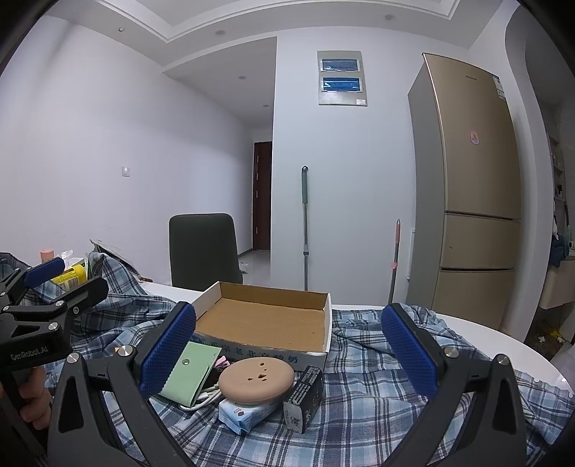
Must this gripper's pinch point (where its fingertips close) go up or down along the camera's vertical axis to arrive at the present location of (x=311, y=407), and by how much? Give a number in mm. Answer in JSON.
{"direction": "down", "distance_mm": 128}

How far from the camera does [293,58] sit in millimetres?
1239

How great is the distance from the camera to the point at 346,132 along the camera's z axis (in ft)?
4.136

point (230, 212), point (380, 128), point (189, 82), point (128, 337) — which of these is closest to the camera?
point (128, 337)

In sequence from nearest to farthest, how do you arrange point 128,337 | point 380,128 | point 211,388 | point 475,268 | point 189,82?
point 211,388 < point 128,337 < point 475,268 < point 380,128 < point 189,82

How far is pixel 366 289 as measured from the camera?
1.373m

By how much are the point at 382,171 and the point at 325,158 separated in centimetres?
37.0

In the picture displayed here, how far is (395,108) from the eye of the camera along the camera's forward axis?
1140 millimetres

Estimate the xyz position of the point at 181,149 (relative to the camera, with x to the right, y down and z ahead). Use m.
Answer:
(-1.191, -1.021, 2.163)

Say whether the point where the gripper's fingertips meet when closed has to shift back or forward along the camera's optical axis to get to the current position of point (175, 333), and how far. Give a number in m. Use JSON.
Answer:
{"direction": "back", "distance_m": 0.048}

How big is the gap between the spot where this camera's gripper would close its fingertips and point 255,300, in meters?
0.340

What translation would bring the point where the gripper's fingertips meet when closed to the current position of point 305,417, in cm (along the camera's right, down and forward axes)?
(1.7, 13.1, 2.9)

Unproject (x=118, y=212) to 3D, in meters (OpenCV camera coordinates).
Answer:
(-1.408, -0.232, 1.448)

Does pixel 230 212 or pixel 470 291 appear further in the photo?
pixel 230 212

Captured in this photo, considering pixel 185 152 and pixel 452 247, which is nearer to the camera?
pixel 452 247

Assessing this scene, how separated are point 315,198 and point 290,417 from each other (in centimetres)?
130.3

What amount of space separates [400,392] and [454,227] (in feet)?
2.728

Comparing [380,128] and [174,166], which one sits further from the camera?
[174,166]

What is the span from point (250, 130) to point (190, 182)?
2.090 meters

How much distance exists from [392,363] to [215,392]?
0.804 ft

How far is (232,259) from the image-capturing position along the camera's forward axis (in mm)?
1198

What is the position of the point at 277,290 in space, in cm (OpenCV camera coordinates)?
(-1.7, 10.2, 43.9)

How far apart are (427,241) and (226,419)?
3.809 ft

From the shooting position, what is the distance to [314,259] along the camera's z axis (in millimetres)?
1431

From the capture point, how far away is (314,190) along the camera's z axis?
137.0 cm

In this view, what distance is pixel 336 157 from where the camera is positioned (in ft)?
4.275

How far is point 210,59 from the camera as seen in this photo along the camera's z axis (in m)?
1.514
